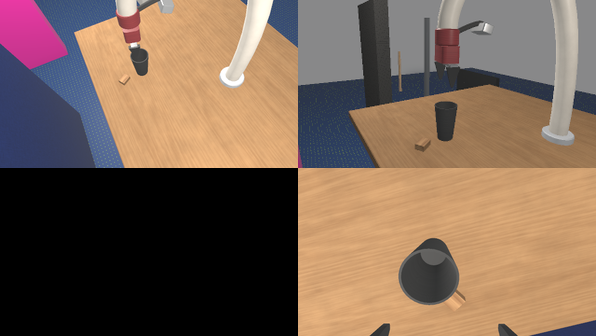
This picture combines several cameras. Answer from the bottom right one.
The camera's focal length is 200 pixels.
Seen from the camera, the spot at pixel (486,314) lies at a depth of 0.355m.
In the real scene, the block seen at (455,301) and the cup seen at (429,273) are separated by 0.072m, point to point.
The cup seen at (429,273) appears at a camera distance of 0.295m.
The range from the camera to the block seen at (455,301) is 0.328m.
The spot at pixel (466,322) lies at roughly 0.359m from the camera.
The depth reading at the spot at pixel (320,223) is 0.307m.
